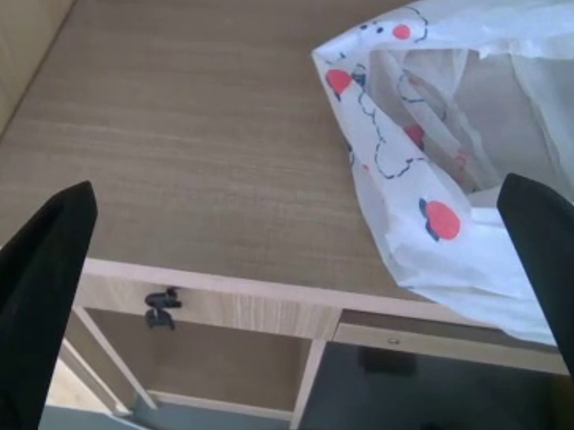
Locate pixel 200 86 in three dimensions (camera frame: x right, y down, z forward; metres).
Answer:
(-0.084, -0.124, 0.499)

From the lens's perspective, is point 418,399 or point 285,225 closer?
point 285,225

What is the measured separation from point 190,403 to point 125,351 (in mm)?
265

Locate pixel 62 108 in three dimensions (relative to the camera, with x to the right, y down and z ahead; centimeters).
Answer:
(-21.0, -9.9, 47.0)

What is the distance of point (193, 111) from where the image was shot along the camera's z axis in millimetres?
479

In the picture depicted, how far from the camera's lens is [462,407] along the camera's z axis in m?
1.055

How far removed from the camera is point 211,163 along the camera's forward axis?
445 millimetres

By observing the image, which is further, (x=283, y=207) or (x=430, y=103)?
(x=430, y=103)

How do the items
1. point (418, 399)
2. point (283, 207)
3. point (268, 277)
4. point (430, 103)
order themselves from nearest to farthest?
point (268, 277)
point (283, 207)
point (430, 103)
point (418, 399)

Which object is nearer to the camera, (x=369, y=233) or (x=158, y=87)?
(x=369, y=233)

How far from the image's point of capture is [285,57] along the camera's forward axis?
0.529 metres

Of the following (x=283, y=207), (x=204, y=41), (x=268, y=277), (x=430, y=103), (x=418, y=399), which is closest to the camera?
(x=268, y=277)

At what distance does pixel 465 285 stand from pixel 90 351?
0.564 metres

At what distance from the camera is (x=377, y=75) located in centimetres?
47.7

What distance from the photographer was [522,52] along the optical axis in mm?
503

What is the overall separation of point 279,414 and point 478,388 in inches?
16.67

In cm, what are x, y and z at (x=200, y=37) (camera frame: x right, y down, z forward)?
(-9.1, -18.6, 54.0)

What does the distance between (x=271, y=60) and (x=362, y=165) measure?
0.202 m

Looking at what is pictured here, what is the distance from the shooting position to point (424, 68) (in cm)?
51.2

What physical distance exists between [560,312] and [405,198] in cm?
23.9

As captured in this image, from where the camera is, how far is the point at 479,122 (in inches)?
19.27

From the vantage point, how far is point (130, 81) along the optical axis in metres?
0.497

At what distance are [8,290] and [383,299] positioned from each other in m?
0.327
